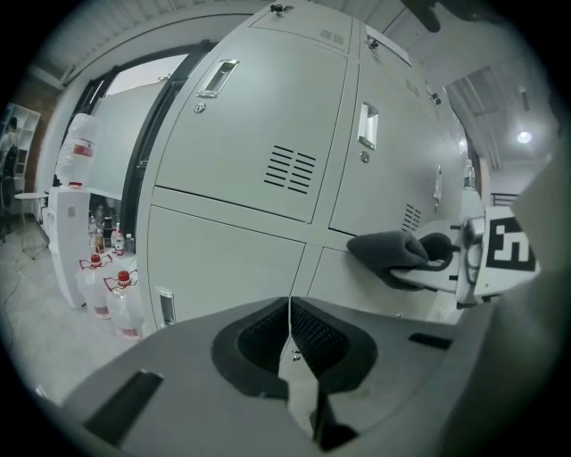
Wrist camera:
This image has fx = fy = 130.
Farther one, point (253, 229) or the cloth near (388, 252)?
As for point (253, 229) and the cloth near (388, 252), the farther away is point (253, 229).
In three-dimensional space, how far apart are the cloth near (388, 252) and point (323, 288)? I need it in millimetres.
The 3D distance between the cloth near (388, 252) and point (323, 288) comes to 129 mm.
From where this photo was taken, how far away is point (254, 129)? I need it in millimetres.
From the lens, point (254, 129) is about 171 mm away.
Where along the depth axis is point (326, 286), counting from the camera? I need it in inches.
Relative to the camera, point (326, 286) sits at a depth of 8.7 in.
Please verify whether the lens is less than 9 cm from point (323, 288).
no
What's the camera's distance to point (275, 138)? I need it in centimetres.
From the viewpoint of this photo, point (275, 138) is 17.7 cm away.
